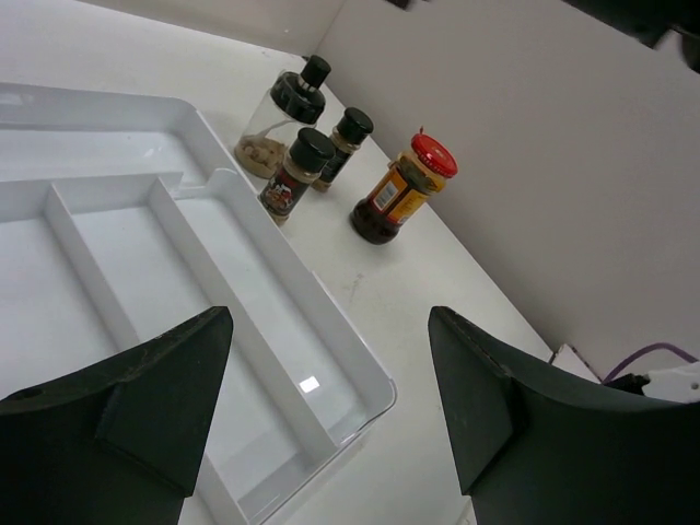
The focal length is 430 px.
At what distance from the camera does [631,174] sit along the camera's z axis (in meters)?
0.59

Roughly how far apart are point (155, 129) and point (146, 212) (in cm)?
12.0

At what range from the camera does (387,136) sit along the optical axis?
2.656ft

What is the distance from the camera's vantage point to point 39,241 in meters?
0.29

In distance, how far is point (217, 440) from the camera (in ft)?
0.93

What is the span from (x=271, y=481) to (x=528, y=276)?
56.8 centimetres

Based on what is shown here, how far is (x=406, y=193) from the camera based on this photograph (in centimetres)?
49.5

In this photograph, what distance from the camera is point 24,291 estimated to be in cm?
27.0

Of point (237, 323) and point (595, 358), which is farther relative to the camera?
point (595, 358)

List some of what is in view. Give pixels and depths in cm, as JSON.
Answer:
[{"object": "black knob lid", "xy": [287, 115], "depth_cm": 44.4}]

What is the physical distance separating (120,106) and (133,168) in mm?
59

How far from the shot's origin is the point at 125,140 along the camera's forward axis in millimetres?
405

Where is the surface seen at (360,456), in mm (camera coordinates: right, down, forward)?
(15, 153, 347)

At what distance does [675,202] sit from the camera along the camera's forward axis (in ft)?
1.87

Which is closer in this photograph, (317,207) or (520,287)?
(317,207)

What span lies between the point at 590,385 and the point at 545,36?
0.70 metres

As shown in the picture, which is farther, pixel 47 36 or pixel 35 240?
pixel 47 36

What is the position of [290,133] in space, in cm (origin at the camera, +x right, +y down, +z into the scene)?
(-5.6, -14.5, 45.9)
